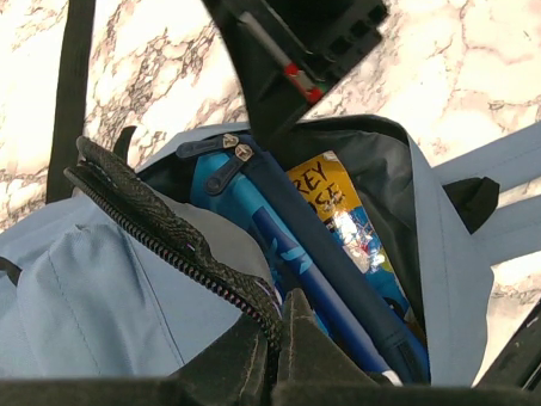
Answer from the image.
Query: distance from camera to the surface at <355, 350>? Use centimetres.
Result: 25.2cm
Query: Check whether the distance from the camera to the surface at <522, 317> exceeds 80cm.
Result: no
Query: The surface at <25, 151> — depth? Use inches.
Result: 18.5in
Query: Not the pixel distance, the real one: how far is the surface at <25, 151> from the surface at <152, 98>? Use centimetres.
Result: 13.5cm
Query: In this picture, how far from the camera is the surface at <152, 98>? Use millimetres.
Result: 458mm
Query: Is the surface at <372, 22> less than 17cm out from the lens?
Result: no
